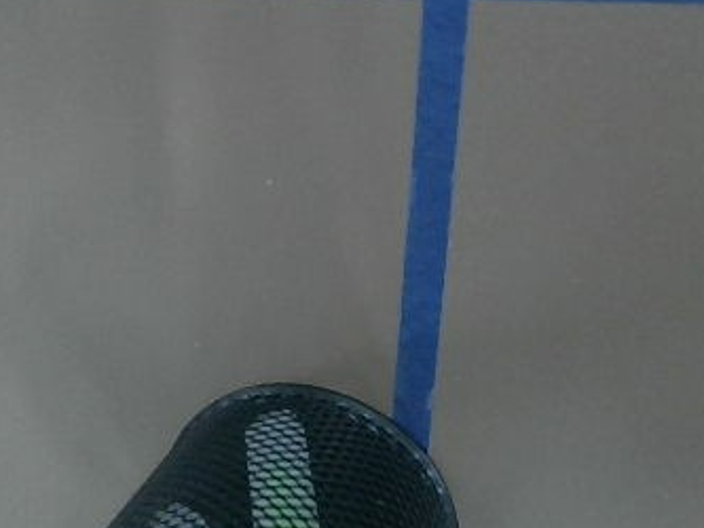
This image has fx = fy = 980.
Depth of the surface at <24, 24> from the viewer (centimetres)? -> I'd estimate 24.3 cm.
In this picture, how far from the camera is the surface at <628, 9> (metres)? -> About 0.214 m from the camera.
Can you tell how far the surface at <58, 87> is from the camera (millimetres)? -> Approximately 246 mm.
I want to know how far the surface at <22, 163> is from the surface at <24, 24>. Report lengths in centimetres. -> It comes to 3.7 cm.
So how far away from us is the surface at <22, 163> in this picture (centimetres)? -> 25.4 cm, roughly.
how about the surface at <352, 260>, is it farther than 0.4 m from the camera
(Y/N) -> N
